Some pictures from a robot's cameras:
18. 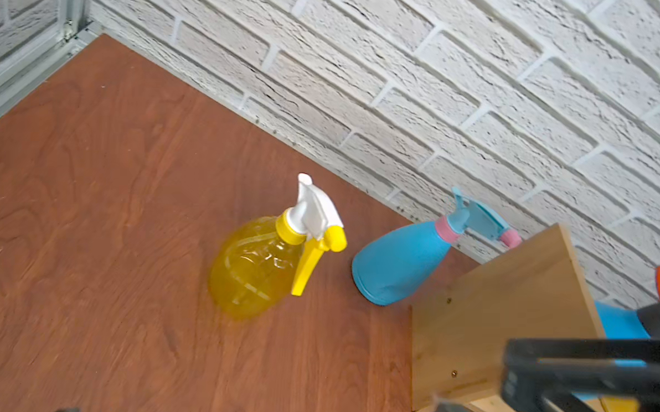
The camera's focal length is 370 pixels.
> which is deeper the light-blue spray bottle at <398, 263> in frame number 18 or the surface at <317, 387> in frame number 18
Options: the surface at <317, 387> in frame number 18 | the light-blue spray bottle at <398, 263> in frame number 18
the light-blue spray bottle at <398, 263> in frame number 18
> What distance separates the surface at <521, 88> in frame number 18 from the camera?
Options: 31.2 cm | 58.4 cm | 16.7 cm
58.4 cm
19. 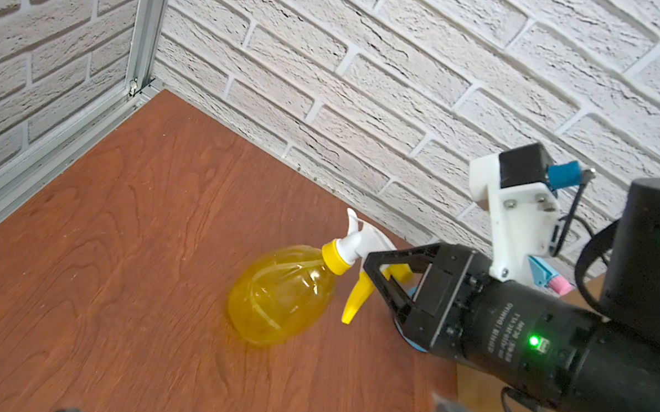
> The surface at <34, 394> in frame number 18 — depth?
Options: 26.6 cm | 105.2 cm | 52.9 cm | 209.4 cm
26.6 cm
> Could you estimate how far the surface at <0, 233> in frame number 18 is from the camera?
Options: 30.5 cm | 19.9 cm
30.5 cm
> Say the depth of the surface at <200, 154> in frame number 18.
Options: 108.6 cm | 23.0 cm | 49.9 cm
49.9 cm
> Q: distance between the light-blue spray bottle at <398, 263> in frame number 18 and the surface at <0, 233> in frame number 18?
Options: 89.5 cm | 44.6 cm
44.6 cm
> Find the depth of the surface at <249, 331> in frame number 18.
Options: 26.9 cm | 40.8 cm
40.8 cm
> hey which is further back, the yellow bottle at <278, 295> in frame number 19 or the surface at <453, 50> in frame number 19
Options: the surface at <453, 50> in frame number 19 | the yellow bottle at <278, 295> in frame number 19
the surface at <453, 50> in frame number 19
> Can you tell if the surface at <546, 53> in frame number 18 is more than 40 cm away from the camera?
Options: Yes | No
Yes
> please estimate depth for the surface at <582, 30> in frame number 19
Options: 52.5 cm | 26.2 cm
52.5 cm
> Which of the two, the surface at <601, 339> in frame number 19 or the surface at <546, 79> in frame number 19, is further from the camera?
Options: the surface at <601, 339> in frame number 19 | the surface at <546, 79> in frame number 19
the surface at <546, 79> in frame number 19
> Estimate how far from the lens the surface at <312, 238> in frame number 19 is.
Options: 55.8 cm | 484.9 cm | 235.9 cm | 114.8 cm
55.8 cm
